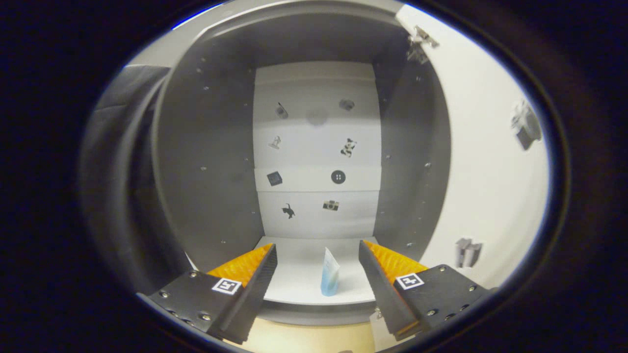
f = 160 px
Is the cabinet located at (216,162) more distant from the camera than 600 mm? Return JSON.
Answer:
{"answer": false}
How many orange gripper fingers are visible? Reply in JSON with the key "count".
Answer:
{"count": 2}
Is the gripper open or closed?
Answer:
It is open.
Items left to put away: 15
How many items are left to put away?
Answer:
There are 15 items left to put away.
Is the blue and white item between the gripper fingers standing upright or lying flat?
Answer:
The blue and white item is standing upright.
